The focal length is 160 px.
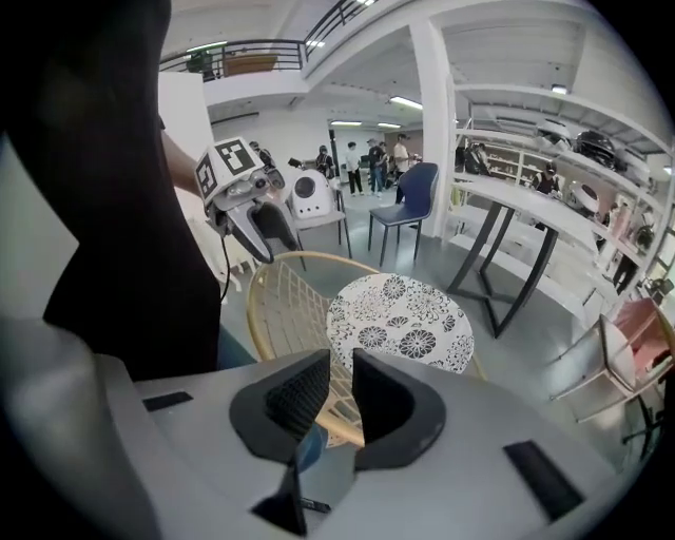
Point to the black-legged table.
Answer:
[507, 244]

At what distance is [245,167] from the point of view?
18.6cm

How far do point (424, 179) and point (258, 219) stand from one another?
1.231 metres

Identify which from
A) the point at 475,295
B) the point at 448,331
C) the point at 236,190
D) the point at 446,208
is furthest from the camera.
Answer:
the point at 446,208

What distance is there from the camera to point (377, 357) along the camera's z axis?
9.3cm

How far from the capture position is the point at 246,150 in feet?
0.619

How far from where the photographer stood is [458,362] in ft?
0.944

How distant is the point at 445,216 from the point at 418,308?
152.2 centimetres

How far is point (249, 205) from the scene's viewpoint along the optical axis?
0.704ft

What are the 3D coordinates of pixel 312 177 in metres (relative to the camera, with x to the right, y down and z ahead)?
(-0.209, -0.742, 1.170)

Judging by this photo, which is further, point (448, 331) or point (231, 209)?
point (448, 331)

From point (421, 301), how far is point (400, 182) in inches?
47.67

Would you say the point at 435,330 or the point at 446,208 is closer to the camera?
the point at 435,330

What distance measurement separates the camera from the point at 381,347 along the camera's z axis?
1.265 ft

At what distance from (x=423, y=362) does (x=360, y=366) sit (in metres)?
0.338

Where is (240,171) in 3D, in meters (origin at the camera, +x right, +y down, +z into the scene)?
(-0.136, -0.137, 0.181)

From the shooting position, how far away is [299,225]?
3.941 ft

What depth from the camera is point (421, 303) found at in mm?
479
